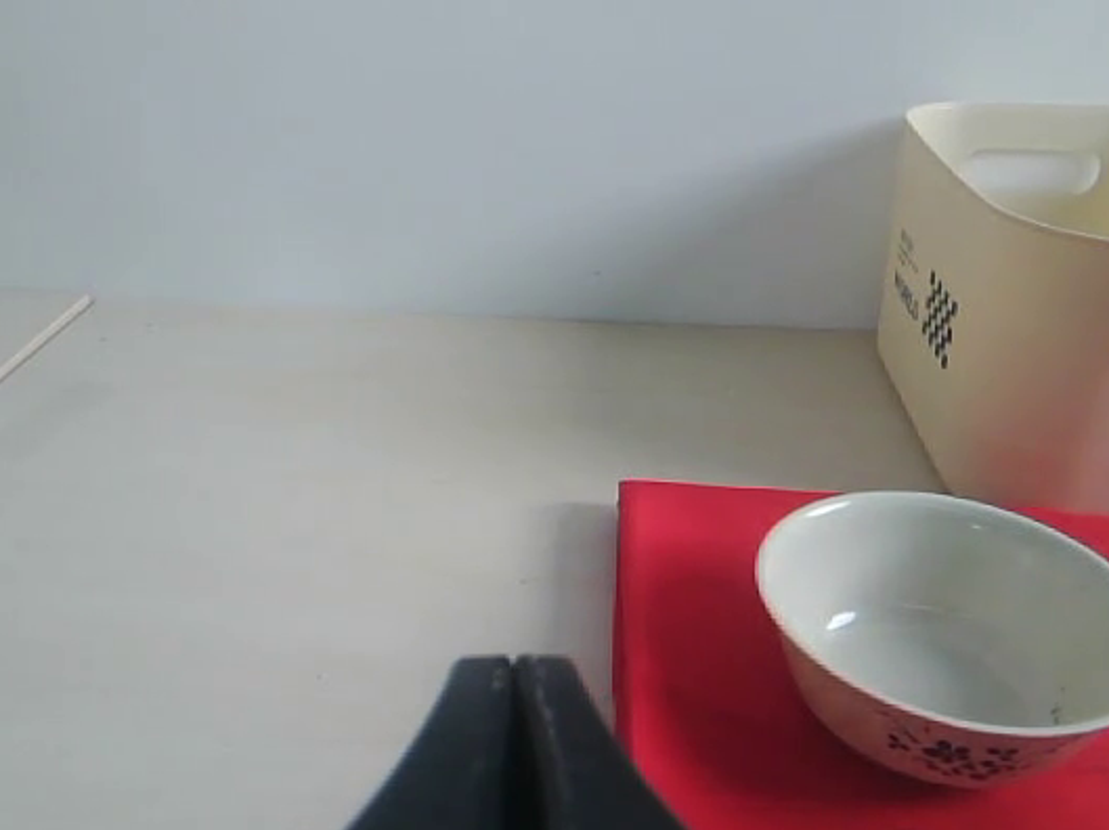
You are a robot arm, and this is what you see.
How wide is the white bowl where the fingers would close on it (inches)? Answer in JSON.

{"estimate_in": 3.4}

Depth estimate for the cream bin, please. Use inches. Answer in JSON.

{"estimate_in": 13.1}

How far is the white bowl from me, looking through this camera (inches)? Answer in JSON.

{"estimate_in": 11.9}

